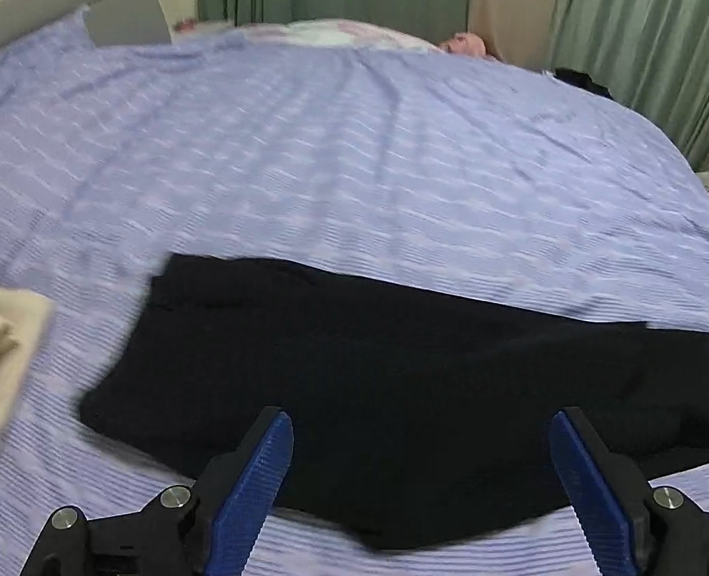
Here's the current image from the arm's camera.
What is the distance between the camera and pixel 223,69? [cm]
99.9 cm
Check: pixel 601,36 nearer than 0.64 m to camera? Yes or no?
no
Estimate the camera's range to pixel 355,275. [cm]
48.2 cm
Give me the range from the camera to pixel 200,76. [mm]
960 mm
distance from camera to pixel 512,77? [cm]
111.4 cm
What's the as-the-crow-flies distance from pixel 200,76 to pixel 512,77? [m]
0.891 m
